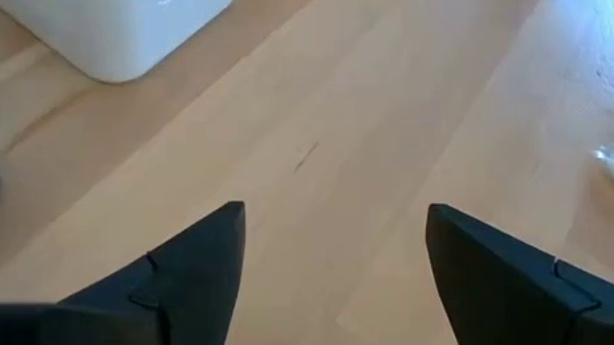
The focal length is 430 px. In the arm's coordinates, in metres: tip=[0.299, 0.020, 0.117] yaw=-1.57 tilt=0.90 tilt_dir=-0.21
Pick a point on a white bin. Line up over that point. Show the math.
White bin: at (114, 27)
Where the gripper would land: (252, 306)
Error right in the picture ≈ -0.082 m
Error up in the picture ≈ 0.117 m
Picture right, in the arm's axes = (cos(yaw), sin(yaw)) = (cos(-1.57), sin(-1.57)) = (0.001, -1.000)
Picture up, in the arm's axes = (-sin(yaw), cos(yaw)) = (1.000, 0.001)
Move = error right · picture right + error up · picture up = -0.082 · (0.001, -1.000) + 0.117 · (1.000, 0.001) = (0.117, 0.082) m
New position = tip + move = (0.299, 0.020) + (0.117, 0.082) = (0.416, 0.102) m
Length of the move = √(0.117² + 0.082²) = 0.143 m
Lined up to begin with (within 0.02 m)? 0.143 ≥ 0.02, so no
